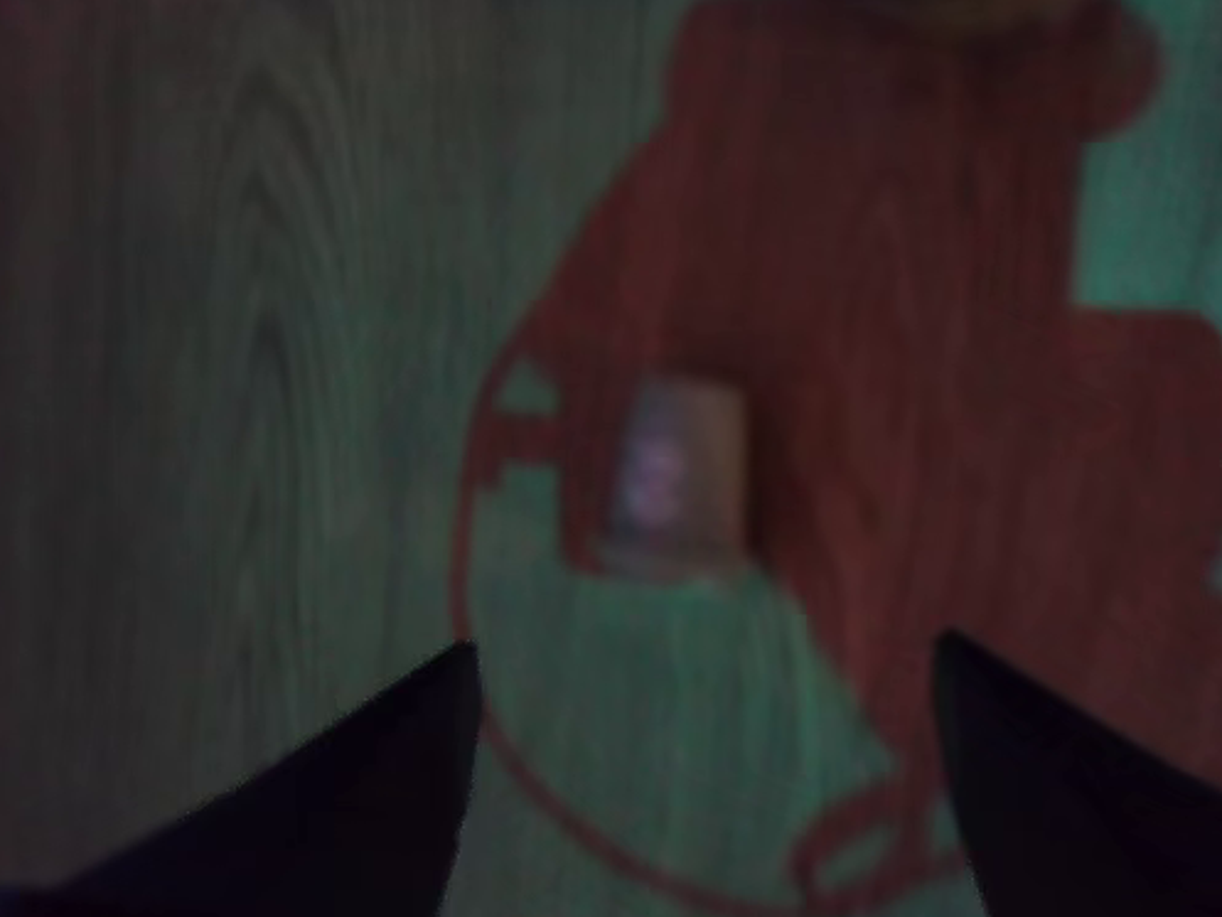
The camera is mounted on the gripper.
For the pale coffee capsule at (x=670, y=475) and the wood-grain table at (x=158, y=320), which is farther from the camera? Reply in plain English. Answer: Between the pale coffee capsule at (x=670, y=475) and the wood-grain table at (x=158, y=320), the more distant from the lens is the wood-grain table.
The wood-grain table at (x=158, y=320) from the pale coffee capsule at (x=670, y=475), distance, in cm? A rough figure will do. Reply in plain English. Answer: The vector from the wood-grain table at (x=158, y=320) to the pale coffee capsule at (x=670, y=475) has a length of 18 centimetres.
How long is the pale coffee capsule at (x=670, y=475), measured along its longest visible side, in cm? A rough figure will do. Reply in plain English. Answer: The estimated length of the pale coffee capsule at (x=670, y=475) is 4 centimetres.
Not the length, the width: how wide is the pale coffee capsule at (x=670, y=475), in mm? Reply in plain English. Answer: To fit around the pale coffee capsule at (x=670, y=475), the fingers should spread 29 millimetres.
